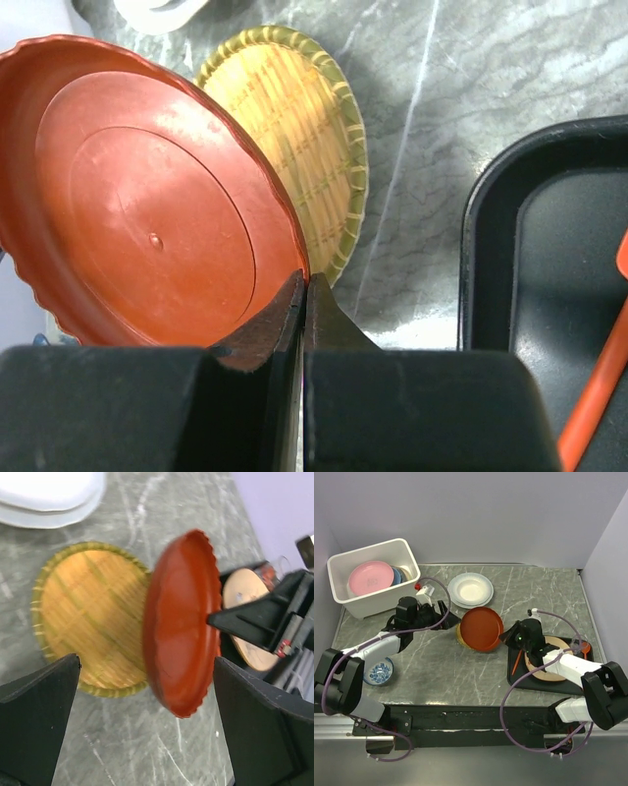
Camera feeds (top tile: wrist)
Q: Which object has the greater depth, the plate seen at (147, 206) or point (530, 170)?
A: My answer is the plate seen at (147, 206).
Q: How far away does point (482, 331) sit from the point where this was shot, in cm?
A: That's 16 cm.
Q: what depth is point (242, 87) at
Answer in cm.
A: I'd estimate 25 cm.
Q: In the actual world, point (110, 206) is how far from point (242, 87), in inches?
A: Straight line: 5 in.
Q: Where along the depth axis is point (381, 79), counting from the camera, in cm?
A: It's about 20 cm away.
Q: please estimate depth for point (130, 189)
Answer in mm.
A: Its depth is about 176 mm.
